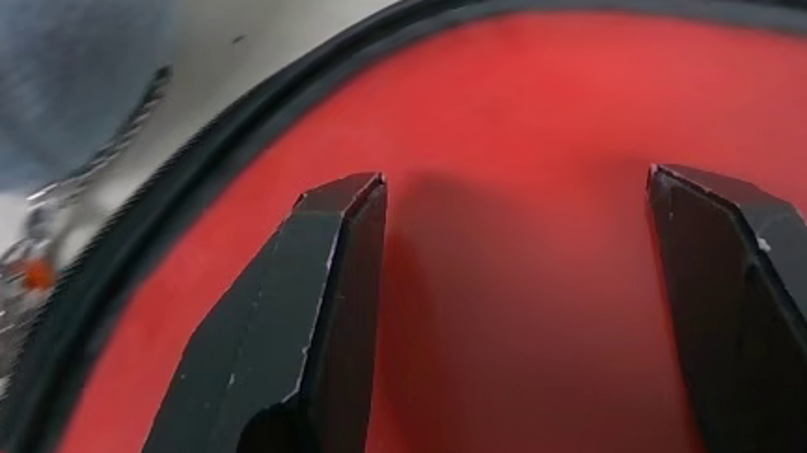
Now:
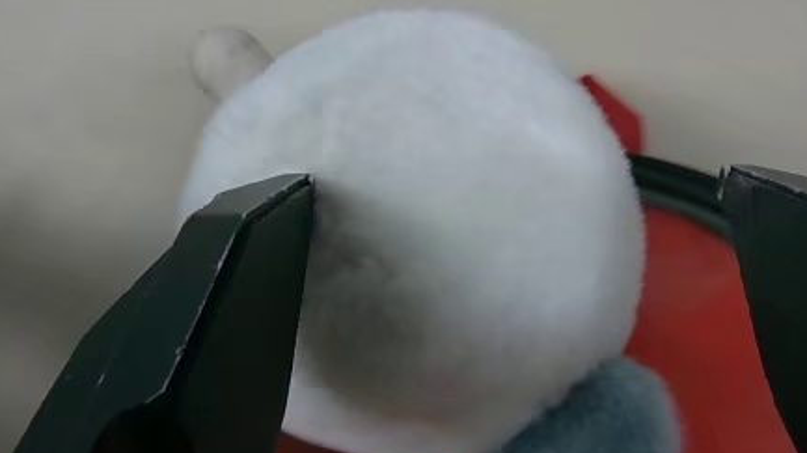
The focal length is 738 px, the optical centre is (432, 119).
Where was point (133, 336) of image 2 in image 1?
on the gripper
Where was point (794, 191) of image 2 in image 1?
on the gripper
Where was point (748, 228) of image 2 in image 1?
on the gripper
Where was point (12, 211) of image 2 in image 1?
out of view
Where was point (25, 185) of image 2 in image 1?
out of view
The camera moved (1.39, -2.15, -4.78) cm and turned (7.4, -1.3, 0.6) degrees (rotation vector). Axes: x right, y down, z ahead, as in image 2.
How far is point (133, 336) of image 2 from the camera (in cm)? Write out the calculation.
In image 1: it moves with the camera, so can't triangulate
Depth by eye: about 6.3 cm
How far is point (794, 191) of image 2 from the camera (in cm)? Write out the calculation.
In image 1: it moves with the camera, so can't triangulate
Depth by eye: about 8.4 cm
